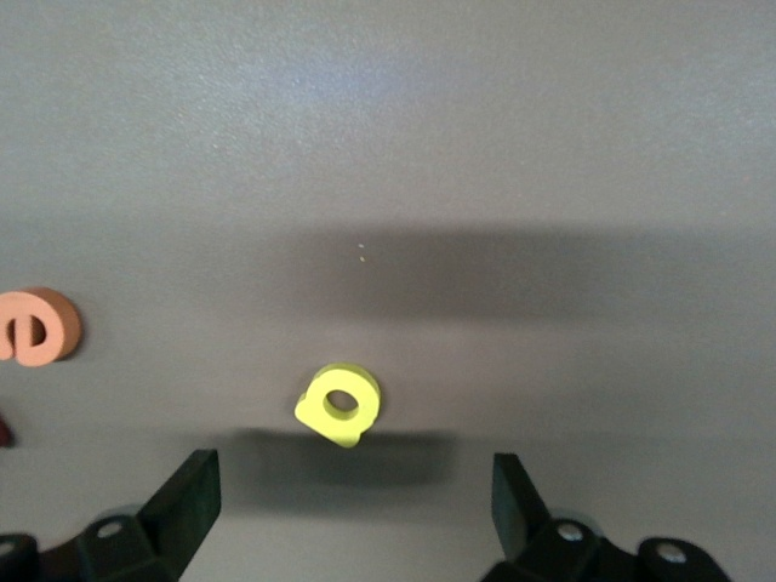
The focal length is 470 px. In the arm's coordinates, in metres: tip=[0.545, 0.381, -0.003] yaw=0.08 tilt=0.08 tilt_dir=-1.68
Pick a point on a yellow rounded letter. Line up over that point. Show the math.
Yellow rounded letter: pixel (319, 412)
Going straight down, the gripper lands at: (360, 459)
Offset right in the picture ≈ -0.012 m
Offset up in the picture ≈ 0.022 m
Picture right, in the arm's axes = (cos(yaw), sin(yaw)) = (cos(0.08), sin(0.08)) = (0.997, 0.080)
Picture up, in the arm's axes = (-sin(yaw), cos(yaw)) = (-0.080, 0.997)
Move = offset right * picture right + offset up * picture up = -0.012 * (0.997, 0.080) + 0.022 * (-0.080, 0.997) = (-0.014, 0.021) m
Target = tip + move = (0.545, 0.381) + (-0.014, 0.021) = (0.531, 0.402) m
Length of the move = sqrt((-0.014)^2 + 0.021^2) = 0.025 m
Lined up already (within 0.02 m)? 0.025 >= 0.02, so no
